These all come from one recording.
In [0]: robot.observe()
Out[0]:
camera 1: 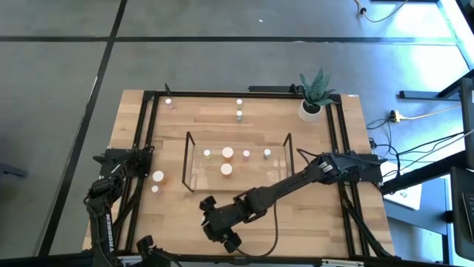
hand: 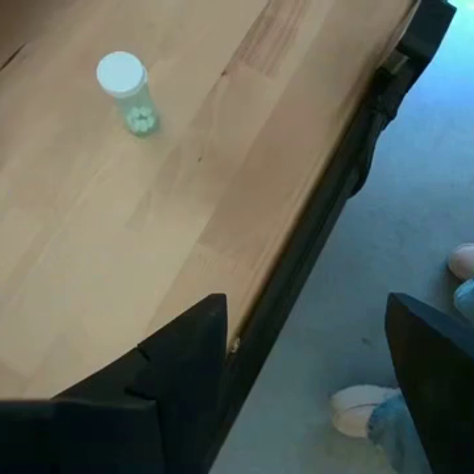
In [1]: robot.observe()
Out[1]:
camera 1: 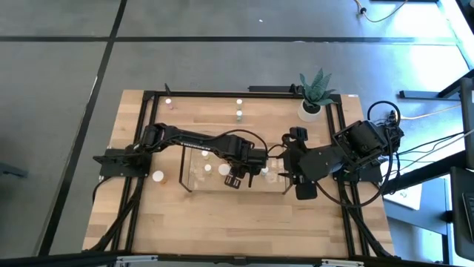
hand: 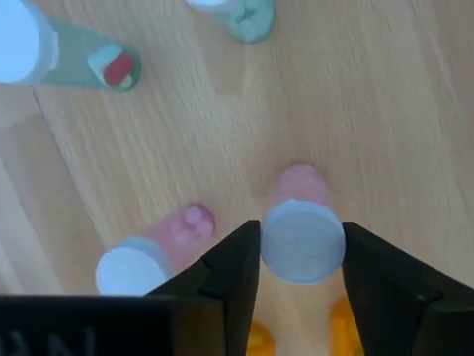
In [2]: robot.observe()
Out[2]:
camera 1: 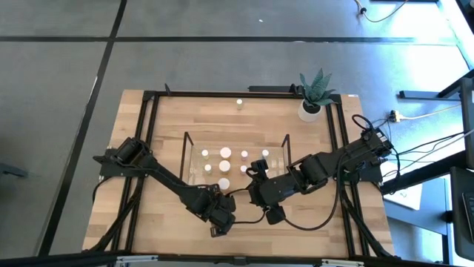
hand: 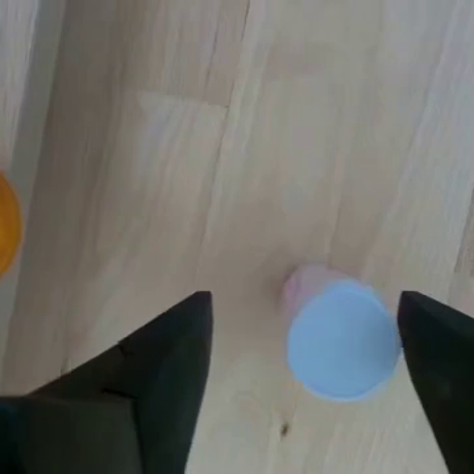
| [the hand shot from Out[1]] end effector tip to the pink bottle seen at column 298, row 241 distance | 1.3 cm |
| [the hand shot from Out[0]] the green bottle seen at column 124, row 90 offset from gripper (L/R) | 9.1 cm left |
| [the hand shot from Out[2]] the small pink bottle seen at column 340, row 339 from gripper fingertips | 1.4 cm |
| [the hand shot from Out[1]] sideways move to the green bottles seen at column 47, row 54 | 8.5 cm left |
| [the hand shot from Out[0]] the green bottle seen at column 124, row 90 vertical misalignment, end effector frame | 5.3 cm up |
